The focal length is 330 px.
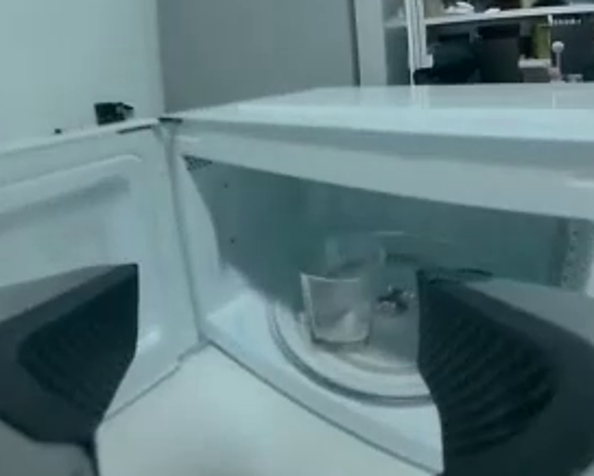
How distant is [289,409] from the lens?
12.08 inches

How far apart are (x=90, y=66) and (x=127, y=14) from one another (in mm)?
184

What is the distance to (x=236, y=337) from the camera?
32.5 cm

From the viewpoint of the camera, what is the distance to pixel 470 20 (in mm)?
2376

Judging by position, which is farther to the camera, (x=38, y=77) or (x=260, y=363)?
(x=38, y=77)

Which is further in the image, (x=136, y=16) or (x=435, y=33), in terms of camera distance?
(x=435, y=33)

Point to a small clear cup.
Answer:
(339, 302)

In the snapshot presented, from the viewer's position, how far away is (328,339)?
30.5cm

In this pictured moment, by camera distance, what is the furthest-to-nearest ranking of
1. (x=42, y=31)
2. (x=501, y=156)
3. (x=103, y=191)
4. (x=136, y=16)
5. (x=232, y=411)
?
(x=136, y=16), (x=42, y=31), (x=232, y=411), (x=103, y=191), (x=501, y=156)

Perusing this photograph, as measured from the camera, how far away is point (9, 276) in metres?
0.192

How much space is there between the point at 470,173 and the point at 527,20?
333.1 centimetres

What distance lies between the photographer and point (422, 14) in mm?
2468

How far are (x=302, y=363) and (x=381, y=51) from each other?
464mm

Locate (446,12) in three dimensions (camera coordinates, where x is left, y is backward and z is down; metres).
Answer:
(-1.461, -2.423, -1.963)

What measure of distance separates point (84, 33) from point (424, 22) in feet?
9.752

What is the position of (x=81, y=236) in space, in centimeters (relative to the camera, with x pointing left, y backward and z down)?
(16.0, -22.8, 0.9)

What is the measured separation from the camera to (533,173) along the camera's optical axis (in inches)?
4.81

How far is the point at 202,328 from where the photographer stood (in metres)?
0.351
